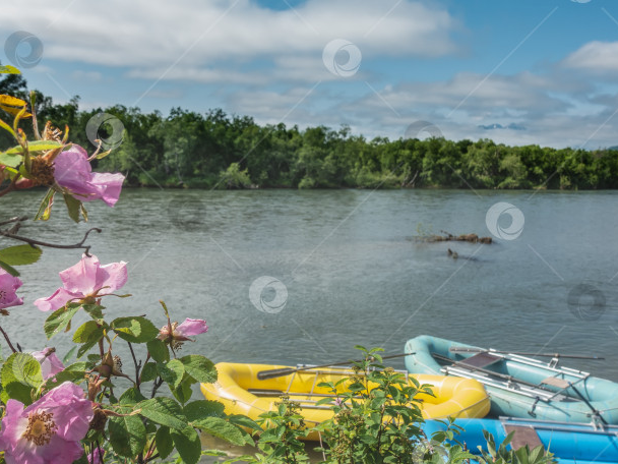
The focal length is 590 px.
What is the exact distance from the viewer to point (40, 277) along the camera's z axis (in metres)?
13.0

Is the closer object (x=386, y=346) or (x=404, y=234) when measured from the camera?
(x=386, y=346)

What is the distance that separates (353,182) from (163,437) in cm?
4846

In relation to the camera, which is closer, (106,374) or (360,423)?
(106,374)

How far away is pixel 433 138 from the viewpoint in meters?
61.7

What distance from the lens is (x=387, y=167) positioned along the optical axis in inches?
2131

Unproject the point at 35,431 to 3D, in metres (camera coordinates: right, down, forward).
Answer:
(-0.33, 0.24, 0.73)

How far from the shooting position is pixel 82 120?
1740 inches

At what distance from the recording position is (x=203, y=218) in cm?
2566

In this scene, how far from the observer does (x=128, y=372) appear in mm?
7927

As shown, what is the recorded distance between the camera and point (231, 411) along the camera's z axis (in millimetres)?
5748

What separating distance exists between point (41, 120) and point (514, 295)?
34935mm

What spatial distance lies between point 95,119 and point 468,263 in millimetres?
26336

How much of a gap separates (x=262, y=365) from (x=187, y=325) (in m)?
5.77

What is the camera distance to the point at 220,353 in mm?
8793

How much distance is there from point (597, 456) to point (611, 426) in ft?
1.33

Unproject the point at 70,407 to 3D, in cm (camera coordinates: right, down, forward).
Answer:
(-29, 22, 73)

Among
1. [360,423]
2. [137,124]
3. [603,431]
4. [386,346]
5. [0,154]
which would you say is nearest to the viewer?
[0,154]

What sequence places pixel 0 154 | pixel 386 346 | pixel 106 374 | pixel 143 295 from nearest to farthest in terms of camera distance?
pixel 0 154 → pixel 106 374 → pixel 386 346 → pixel 143 295

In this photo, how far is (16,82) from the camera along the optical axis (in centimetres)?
3690

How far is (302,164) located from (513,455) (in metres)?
44.2

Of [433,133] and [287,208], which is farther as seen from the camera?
[287,208]

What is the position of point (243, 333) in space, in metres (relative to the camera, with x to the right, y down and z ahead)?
(-1.09, 1.69, 9.83)
